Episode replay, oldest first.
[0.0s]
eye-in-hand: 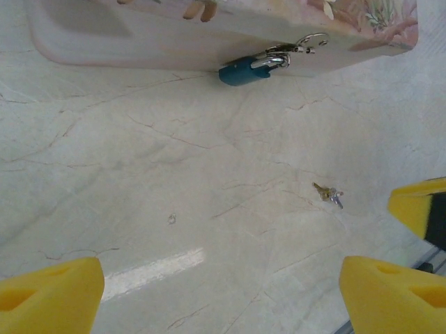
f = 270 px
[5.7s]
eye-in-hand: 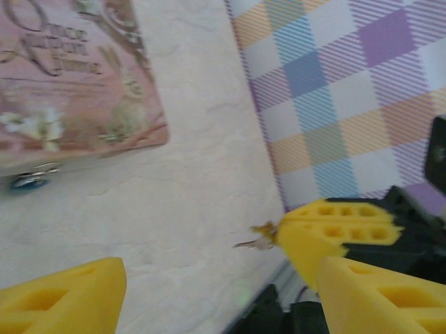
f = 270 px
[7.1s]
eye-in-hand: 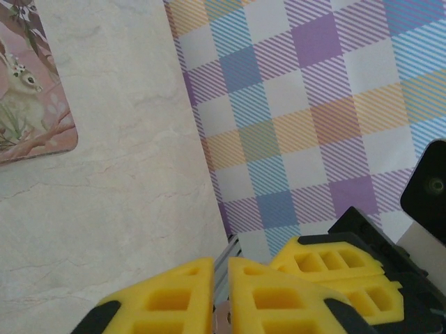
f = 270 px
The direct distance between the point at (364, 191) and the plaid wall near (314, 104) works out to 22.0 cm.
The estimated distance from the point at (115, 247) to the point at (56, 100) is 20.5 cm.
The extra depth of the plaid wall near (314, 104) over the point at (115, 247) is 25.2 cm.
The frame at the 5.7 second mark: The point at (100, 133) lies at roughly 21.9 cm from the camera.
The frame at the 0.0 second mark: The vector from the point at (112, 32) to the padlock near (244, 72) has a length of 8.8 cm.
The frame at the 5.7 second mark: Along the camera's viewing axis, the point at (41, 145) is 18.1 cm out.
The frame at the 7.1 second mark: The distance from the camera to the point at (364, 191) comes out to 59.7 cm.
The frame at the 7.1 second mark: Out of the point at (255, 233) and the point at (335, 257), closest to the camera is the point at (335, 257).
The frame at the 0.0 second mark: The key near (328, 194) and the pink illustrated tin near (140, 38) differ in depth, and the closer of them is the pink illustrated tin.
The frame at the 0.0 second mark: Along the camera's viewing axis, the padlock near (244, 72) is 17.3 cm out.
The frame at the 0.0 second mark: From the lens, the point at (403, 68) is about 39.1 cm away.
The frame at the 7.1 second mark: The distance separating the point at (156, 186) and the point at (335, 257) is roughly 36.9 cm.
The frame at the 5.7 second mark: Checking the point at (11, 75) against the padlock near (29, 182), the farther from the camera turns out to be the padlock near (29, 182).
